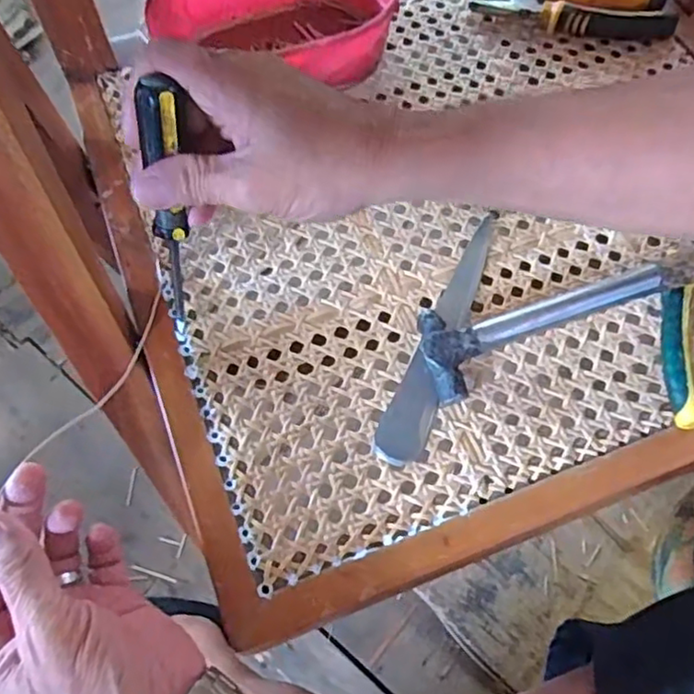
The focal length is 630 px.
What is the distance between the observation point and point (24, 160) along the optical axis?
298mm

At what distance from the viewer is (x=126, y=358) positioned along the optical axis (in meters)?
0.395

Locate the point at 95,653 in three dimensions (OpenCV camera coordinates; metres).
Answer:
(-0.105, 0.128, 0.258)

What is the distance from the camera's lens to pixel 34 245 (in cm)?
32.7

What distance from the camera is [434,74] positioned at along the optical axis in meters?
0.509

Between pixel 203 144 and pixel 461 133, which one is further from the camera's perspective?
pixel 203 144

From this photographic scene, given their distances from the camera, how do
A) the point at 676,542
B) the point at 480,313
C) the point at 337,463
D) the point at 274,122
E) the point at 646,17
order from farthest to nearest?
1. the point at 646,17
2. the point at 676,542
3. the point at 480,313
4. the point at 337,463
5. the point at 274,122

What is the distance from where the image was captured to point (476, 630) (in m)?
0.749

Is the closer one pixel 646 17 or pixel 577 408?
pixel 577 408

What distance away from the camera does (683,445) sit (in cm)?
37.9

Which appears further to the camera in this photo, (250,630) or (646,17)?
(646,17)

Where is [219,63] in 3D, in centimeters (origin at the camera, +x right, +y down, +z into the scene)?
(-5.8, -12.9, 28.4)

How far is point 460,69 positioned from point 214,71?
29.2cm

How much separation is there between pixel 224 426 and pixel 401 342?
12.5 centimetres

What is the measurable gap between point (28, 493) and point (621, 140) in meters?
0.324

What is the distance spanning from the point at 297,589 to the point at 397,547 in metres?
0.060

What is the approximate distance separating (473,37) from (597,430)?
345 millimetres

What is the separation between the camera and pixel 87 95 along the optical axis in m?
0.493

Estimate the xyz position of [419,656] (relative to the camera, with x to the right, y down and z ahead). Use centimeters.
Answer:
(8.6, 37.1, 75.3)

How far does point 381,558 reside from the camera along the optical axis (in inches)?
13.82

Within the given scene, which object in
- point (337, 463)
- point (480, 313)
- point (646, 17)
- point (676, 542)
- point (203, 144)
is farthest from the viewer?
point (646, 17)

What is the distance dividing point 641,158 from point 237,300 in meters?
0.251

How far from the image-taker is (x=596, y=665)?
39.1 cm
